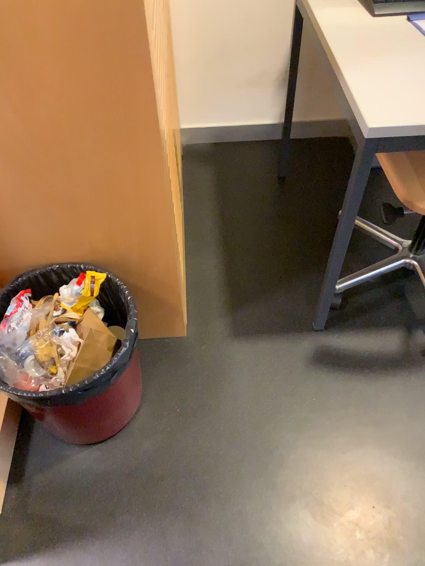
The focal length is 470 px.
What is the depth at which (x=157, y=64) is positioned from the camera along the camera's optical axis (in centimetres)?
83

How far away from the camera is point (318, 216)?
5.95 ft

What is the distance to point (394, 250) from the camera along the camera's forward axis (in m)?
1.60

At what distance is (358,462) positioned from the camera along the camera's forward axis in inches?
48.0

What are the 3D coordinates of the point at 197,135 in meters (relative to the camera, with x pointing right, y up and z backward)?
(-0.06, 0.64, -2.10)

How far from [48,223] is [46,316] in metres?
0.23

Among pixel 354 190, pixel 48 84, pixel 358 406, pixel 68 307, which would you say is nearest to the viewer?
pixel 48 84

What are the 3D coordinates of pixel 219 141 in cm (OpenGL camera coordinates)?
(3, 61, -212)

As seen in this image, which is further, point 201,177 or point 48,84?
point 201,177

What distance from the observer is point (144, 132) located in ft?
3.00

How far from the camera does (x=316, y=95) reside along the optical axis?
1.97m

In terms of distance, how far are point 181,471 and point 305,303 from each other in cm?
66

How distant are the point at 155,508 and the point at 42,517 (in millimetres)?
277

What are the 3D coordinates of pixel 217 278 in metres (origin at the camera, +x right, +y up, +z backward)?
(0.02, -0.01, -1.62)

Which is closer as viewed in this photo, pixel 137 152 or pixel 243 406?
pixel 137 152

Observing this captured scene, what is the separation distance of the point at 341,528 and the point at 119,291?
2.57 ft

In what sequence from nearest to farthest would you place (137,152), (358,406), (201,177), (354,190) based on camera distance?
1. (137,152)
2. (354,190)
3. (358,406)
4. (201,177)

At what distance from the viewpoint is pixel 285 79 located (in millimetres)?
1661

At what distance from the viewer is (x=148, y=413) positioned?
4.33ft

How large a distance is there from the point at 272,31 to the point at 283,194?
2.01 feet

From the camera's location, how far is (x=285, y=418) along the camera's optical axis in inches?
51.2

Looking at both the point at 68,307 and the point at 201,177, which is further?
the point at 201,177

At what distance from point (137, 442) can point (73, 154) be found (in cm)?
77
